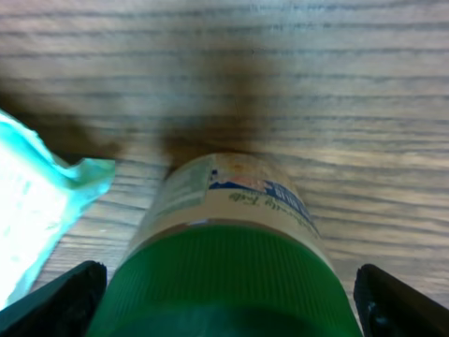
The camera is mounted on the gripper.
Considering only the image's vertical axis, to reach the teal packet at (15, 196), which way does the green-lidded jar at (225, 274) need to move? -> up
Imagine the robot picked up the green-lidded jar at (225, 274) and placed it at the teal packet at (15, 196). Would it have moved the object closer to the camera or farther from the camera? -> farther
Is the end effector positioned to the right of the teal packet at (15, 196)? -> yes
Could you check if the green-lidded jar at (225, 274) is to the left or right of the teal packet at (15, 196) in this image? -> right
